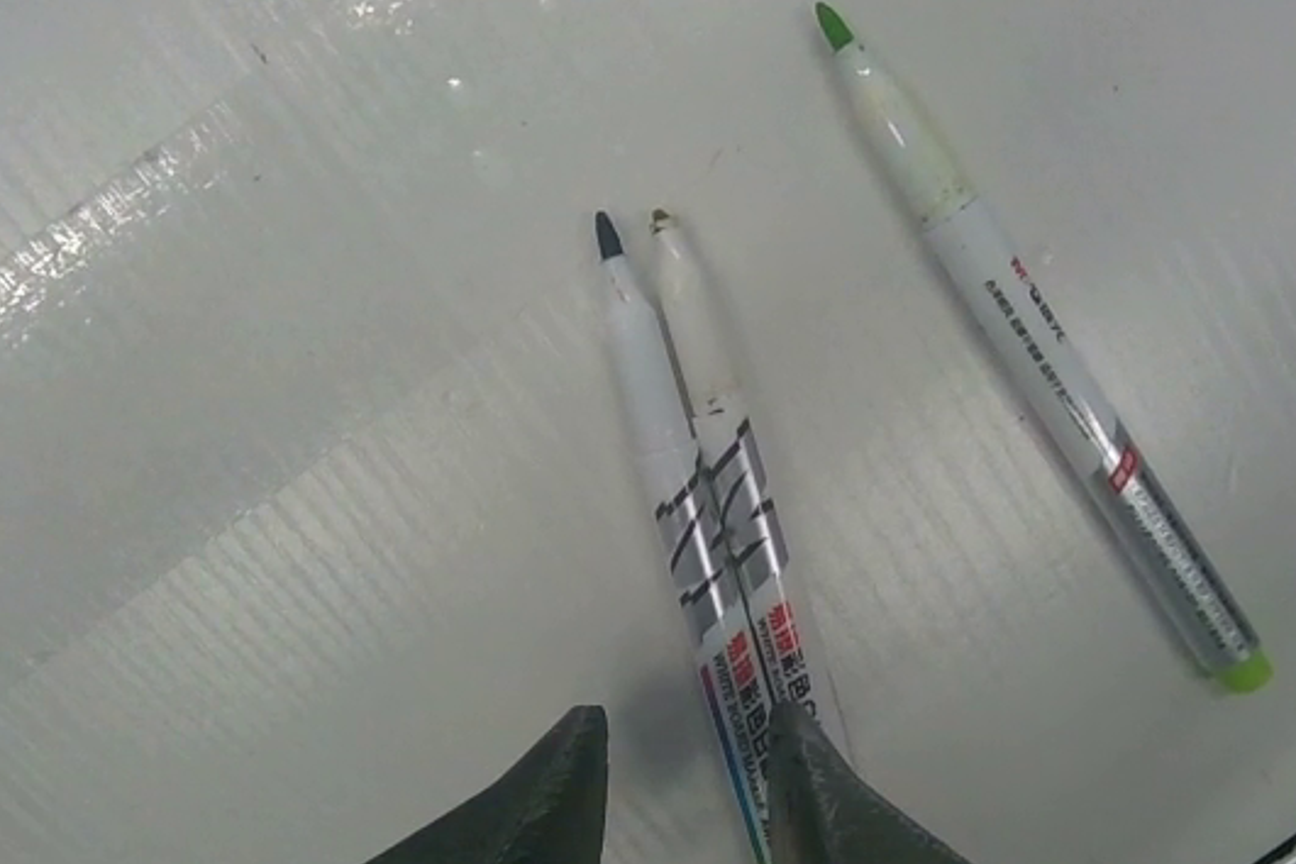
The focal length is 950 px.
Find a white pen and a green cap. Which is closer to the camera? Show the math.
White pen: pixel (1001, 296), depth ≈ 14.7 cm
Green cap: pixel (1245, 677), depth ≈ 16.7 cm
Comparison: 14.7 < 16.7
Closer: white pen
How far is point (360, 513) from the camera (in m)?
0.149
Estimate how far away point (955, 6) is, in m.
0.143
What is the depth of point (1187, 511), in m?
0.167
